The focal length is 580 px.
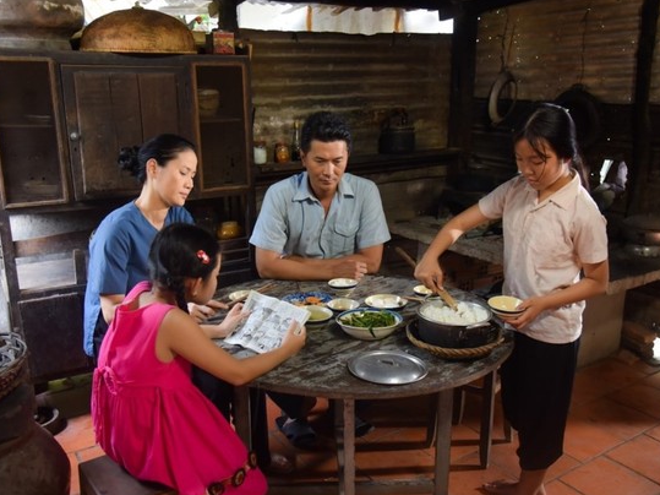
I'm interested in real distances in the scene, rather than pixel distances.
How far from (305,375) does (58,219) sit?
3.31m

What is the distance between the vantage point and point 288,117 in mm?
6018

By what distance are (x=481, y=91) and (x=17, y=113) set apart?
15.8ft

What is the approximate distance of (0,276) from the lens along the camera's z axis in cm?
501

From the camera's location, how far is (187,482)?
2.38 meters

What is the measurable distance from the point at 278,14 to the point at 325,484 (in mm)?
5120

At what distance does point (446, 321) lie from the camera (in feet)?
8.90

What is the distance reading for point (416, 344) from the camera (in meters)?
2.65

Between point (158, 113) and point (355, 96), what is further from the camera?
point (355, 96)

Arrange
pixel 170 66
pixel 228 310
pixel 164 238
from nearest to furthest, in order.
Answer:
pixel 164 238 < pixel 228 310 < pixel 170 66

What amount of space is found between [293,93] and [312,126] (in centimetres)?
278

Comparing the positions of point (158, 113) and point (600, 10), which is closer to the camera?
point (158, 113)

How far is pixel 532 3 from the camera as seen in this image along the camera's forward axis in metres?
6.00

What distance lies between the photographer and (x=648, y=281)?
4504 mm

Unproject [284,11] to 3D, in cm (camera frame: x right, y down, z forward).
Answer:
(-50, -262, 647)

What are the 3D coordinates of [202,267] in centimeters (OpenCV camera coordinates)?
(-52, 8, 239)

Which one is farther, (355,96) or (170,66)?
(355,96)

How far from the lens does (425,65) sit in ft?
22.4

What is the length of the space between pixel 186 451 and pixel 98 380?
0.51 metres

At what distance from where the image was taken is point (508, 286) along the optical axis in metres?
3.01

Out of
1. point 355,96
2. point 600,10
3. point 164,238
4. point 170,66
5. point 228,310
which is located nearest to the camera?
point 164,238

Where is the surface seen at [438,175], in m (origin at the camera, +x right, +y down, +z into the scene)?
(1.34, -0.88, 7.16)

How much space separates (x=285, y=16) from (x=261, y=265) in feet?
13.3
